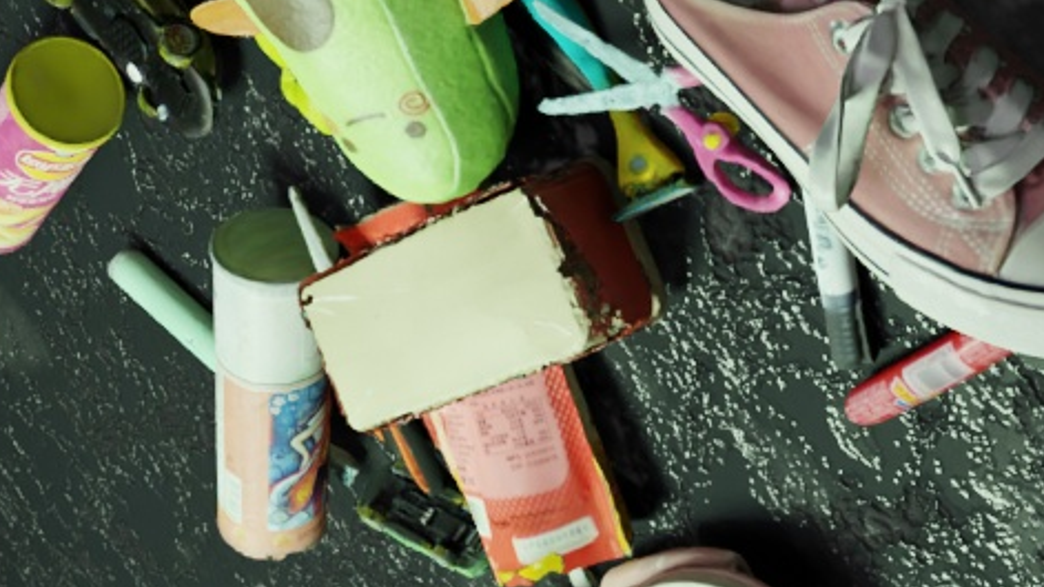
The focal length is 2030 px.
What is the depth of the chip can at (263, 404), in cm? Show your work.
Edges: (266, 209), (277, 559)
Real size across the line of sight ≈ 20.4 cm
Size in the image = sqrt((277 - 266)^2 + (559 - 209)^2) = 350 px
Depth = focal length * real size / size in the image = 2030 * 20.4 / 350 = 118.3 cm
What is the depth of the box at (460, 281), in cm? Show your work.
Edges: (315, 342), (638, 232)
Real size across the line of sight ≈ 15.9 cm
Size in the image = sqrt((638 - 315)^2 + (342 - 232)^2) = 341 px
Depth = focal length * real size / size in the image = 2030 * 15.9 / 341 = 94.7 cm
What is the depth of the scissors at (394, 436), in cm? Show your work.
Edges: (292, 186), (445, 492)
Real size across the line of sight ≈ 18.4 cm
Size in the image = sqrt((445 - 292)^2 + (492 - 186)^2) = 342 px
Depth = focal length * real size / size in the image = 2030 * 18.4 / 342 = 109.2 cm
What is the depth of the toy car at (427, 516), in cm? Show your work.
Edges: (349, 486), (486, 559)
Real size across the line of sight ≈ 9.0 cm
Size in the image = sqrt((486 - 349)^2 + (559 - 486)^2) = 155 px
Depth = focal length * real size / size in the image = 2030 * 9.0 / 155 = 117.9 cm
